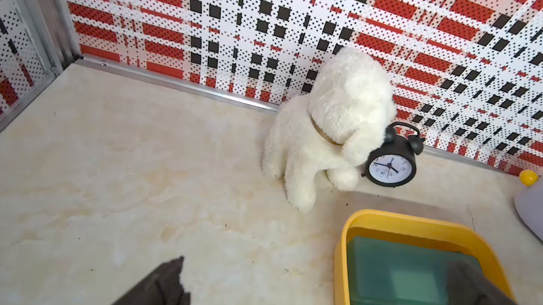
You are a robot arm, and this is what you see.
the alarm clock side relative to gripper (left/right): right
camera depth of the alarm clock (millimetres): 482
